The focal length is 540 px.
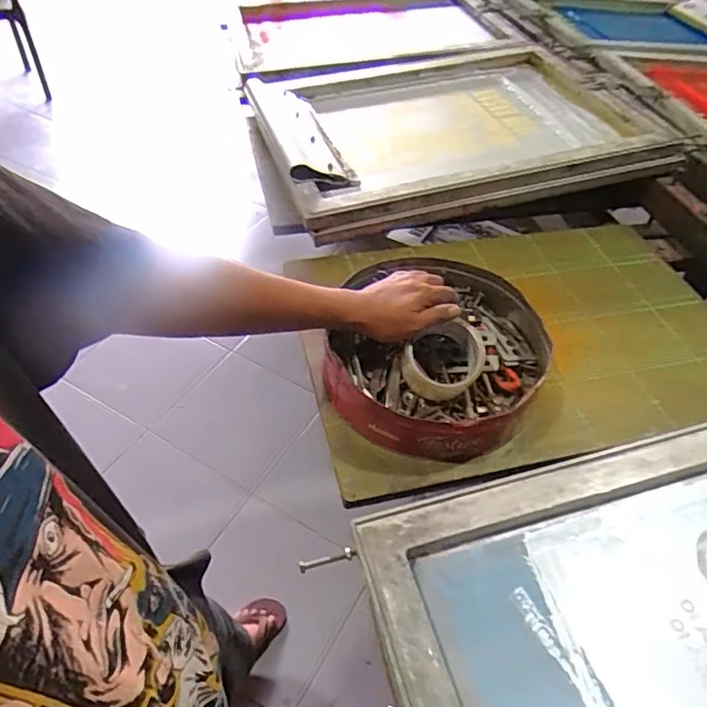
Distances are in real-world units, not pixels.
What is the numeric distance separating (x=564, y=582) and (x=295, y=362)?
137.1cm

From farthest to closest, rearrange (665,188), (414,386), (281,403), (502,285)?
(281,403), (665,188), (502,285), (414,386)

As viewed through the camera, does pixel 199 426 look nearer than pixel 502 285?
No

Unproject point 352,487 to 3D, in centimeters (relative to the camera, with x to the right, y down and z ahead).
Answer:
(-0.1, 13.9, 56.3)

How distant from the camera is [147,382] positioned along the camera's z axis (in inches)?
73.13

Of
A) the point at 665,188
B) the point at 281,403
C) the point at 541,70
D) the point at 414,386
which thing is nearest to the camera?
the point at 414,386

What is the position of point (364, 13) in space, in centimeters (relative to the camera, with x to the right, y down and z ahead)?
(2.9, -85.7, 136.2)

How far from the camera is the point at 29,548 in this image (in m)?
0.264

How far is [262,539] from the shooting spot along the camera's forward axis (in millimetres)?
1425

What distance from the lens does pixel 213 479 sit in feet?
5.162

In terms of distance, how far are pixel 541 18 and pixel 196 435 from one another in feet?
5.253

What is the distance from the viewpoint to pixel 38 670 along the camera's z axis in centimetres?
24.9

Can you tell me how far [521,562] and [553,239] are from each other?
0.546m

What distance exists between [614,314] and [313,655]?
102.4 centimetres

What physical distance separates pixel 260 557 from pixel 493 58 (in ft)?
4.214

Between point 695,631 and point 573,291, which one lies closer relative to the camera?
point 695,631

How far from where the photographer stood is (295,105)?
39.89 inches

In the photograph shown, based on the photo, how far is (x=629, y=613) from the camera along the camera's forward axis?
18.96 inches

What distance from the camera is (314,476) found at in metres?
1.649

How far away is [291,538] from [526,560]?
101.9 centimetres

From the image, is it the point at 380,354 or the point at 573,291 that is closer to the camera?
the point at 380,354

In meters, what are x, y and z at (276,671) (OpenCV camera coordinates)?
(-0.175, 0.728, 1.233)

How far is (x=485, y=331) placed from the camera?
25.97 inches
